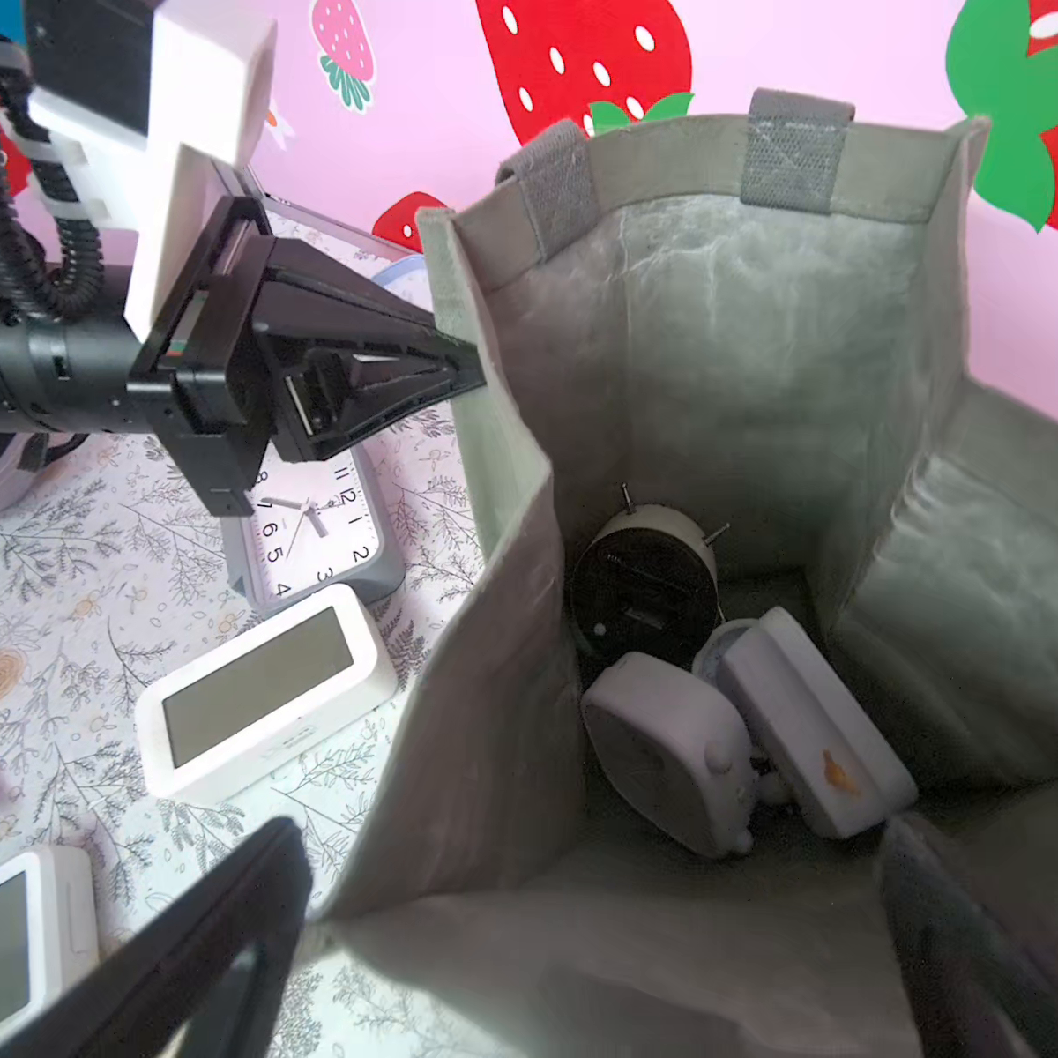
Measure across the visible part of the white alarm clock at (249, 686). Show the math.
Physical size ≈ 8.0 cm
Endpoints: (225, 643), (291, 758)
Size in pixels = sqrt((291 - 225)^2 + (758 - 643)^2) = 133 px
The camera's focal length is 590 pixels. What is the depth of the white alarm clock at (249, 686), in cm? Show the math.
Depth = focal length * physical size / size in pixels = 590 * 8.0 / 133 = 35.5 cm
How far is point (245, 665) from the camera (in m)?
0.37
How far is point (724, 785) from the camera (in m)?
0.28
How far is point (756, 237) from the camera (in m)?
0.26
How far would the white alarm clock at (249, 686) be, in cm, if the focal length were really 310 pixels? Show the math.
Depth = focal length * physical size / size in pixels = 310 * 8.0 / 133 = 18.6 cm
